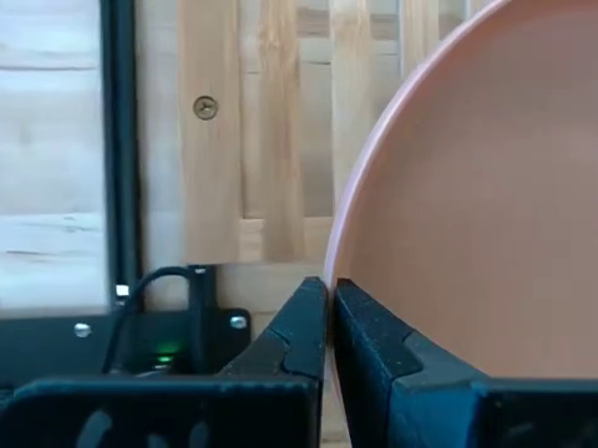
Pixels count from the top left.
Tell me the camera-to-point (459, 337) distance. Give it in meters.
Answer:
0.130 metres
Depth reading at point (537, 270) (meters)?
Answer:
0.133 metres
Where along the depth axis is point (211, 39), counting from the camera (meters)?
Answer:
0.146 metres
